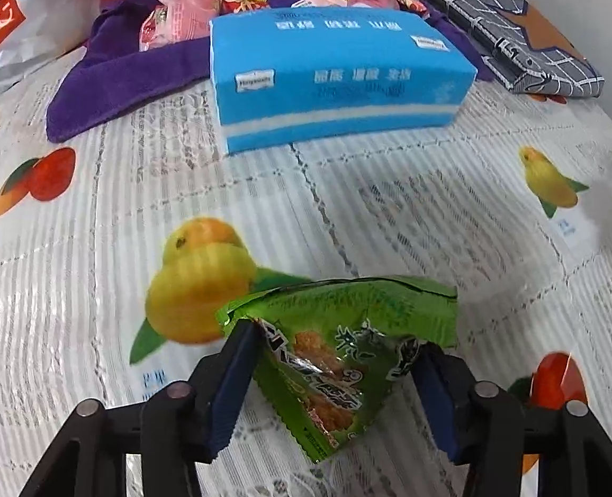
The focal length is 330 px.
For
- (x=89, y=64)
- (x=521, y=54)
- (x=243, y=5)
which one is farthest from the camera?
(x=521, y=54)

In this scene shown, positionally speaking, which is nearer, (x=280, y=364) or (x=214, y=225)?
(x=280, y=364)

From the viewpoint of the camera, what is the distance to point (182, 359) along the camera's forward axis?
12.1 cm

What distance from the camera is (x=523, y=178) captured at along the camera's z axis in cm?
18.9

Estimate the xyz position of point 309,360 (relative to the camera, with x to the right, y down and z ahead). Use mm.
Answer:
(1, 36, 100)

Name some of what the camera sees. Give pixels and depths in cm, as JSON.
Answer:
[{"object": "fruit-print tablecloth", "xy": [72, 278], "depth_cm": 13.7}, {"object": "purple towel", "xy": [125, 83], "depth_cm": 18.1}, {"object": "blue tissue pack", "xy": [337, 77], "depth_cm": 14.8}, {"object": "green snack packet", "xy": [342, 352], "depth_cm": 9.5}]

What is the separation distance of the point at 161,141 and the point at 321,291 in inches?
5.91

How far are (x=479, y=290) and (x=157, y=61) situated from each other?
9.69 inches

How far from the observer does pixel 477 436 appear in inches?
2.37

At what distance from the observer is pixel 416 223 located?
6.40 inches

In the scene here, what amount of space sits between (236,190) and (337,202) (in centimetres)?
5.3

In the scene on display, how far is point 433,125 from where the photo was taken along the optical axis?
0.660ft

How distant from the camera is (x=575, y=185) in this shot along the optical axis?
0.628 ft

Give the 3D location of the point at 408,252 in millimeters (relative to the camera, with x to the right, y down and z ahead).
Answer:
(50, 2, 153)

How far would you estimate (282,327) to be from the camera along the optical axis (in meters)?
0.104

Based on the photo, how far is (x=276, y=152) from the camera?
0.598 feet

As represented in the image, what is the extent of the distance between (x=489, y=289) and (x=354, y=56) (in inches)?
5.40

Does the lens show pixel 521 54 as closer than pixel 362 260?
No
